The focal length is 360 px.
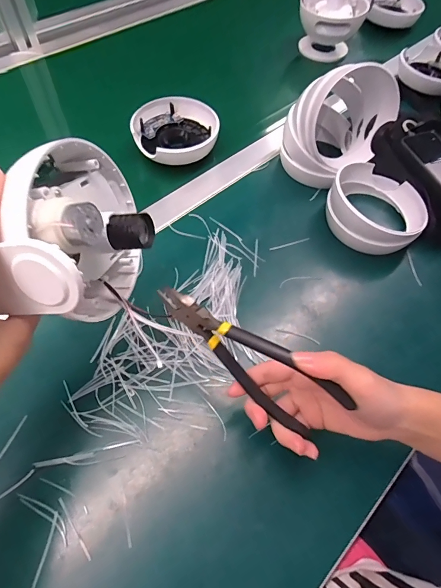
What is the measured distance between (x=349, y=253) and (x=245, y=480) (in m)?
0.277

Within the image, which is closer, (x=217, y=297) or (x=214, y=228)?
(x=217, y=297)

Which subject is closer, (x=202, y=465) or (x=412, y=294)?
(x=202, y=465)

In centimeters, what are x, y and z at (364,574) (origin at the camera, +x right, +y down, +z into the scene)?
(14.5, 28.3, 36.0)

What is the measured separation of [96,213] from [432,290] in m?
0.379

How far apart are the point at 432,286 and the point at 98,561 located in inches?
16.63

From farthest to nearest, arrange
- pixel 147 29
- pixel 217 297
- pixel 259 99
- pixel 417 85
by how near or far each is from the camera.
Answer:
pixel 259 99 → pixel 147 29 → pixel 417 85 → pixel 217 297

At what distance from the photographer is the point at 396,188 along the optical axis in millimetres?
459

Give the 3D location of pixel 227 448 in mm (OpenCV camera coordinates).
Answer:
(6, 134, 310)

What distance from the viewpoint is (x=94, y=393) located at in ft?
1.072

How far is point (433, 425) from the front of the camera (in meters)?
0.251

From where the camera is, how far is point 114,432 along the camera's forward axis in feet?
1.018

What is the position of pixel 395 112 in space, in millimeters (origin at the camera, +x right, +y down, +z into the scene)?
(215, -224, 440)

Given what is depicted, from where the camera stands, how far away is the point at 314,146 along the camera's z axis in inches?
17.14

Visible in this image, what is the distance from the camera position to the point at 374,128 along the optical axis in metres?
0.471

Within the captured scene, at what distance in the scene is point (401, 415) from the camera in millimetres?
244

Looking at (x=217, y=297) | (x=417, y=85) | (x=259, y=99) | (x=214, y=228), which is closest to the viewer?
(x=217, y=297)

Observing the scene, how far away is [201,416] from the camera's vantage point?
323 millimetres

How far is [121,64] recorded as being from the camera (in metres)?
0.665

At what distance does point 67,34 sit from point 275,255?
0.627 meters

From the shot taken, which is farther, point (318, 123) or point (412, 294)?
point (318, 123)

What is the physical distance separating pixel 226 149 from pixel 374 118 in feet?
1.294

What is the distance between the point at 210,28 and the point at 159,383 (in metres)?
0.678
